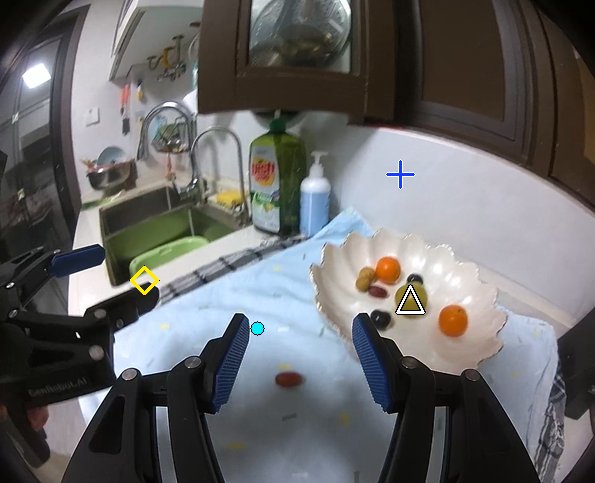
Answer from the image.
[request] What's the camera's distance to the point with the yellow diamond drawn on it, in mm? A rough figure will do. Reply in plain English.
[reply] It's 358mm away.
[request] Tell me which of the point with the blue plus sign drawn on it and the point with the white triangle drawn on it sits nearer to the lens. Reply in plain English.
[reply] The closer one is the point with the white triangle drawn on it.
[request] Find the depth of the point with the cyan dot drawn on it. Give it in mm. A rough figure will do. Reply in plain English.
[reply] Approximately 288mm.
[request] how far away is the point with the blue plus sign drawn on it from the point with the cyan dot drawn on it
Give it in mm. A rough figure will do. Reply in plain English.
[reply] It comes to 350mm.
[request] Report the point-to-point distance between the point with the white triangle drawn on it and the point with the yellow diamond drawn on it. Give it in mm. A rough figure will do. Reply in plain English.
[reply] roughly 450mm
